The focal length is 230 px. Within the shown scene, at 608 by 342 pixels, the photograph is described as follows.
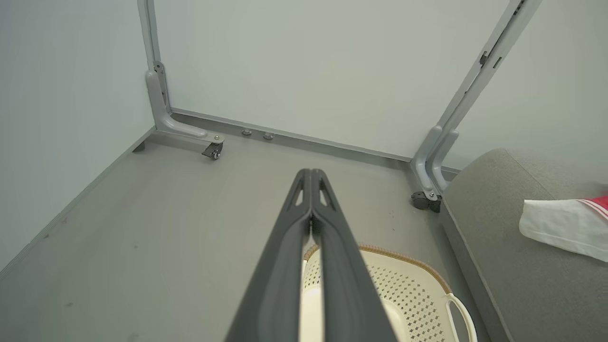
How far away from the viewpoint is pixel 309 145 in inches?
38.03

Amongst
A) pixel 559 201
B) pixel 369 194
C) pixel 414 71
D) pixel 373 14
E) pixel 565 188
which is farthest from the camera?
pixel 369 194

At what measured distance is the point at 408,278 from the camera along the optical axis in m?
0.48

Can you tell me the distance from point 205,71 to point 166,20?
168 mm

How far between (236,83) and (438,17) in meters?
0.62

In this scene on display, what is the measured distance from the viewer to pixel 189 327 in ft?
1.41

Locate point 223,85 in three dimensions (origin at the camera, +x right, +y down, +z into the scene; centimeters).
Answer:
(-27.4, -25.7, 76.9)

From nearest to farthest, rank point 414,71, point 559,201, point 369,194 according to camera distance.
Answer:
point 559,201 < point 414,71 < point 369,194

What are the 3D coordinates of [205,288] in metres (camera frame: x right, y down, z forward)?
(-0.213, 0.269, 0.487)

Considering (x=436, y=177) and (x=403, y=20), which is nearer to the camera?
(x=403, y=20)

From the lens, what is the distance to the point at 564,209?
1.232 ft

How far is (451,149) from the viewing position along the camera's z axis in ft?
2.91

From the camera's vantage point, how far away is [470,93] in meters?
0.75

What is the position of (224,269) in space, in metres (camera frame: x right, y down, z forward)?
(-0.185, 0.244, 0.525)

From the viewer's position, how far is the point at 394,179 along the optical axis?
2.988 feet

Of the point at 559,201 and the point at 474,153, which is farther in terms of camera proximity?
the point at 474,153

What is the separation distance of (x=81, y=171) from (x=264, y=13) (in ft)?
1.93

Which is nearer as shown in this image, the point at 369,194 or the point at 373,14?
the point at 373,14

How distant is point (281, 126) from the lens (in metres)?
0.86

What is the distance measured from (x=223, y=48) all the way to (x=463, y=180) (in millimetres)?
802

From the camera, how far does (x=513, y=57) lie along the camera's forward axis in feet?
2.21

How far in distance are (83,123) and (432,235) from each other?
0.96 m

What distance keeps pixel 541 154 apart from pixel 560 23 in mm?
406
